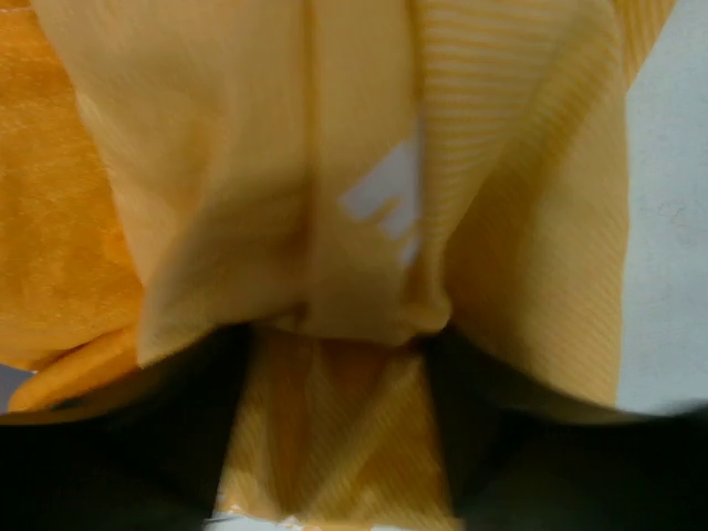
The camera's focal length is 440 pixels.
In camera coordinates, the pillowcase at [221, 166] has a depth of 9.2 centimetres.
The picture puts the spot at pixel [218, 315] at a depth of 10.9 centimetres.
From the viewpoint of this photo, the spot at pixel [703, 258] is 17.0 centimetres away.
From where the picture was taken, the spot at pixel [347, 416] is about 11.8 centimetres away.
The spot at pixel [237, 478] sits 11.9 centimetres from the camera.
